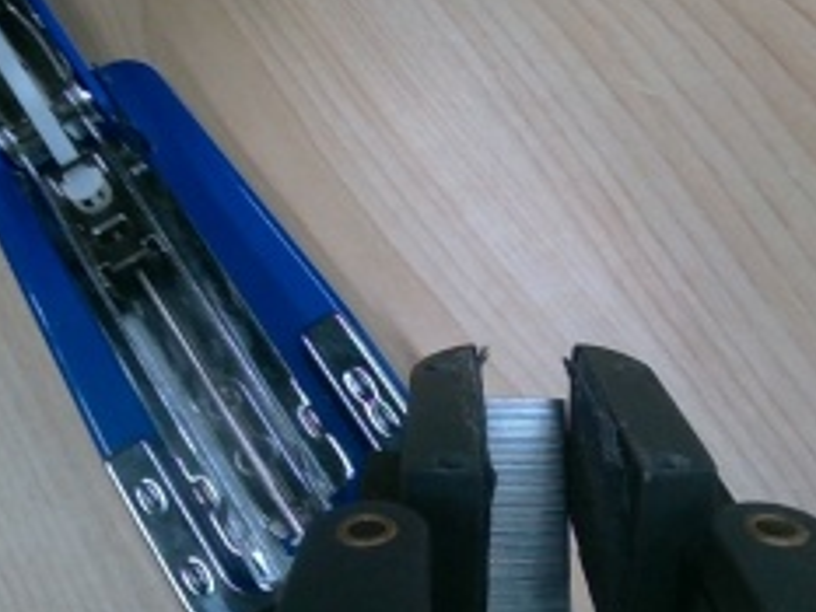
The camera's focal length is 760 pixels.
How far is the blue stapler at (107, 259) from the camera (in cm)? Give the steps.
Real size: about 5.0 cm
Opposite edges: (32, 303), (245, 181)
Apparent size = sqrt((245 - 32)^2 + (303 - 181)^2) = 245 px
Depth = focal length * real size / apparent size = 760 * 5.0 / 245 = 15.5 cm
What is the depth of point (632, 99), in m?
0.178
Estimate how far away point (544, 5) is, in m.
0.186
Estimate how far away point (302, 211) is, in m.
0.172
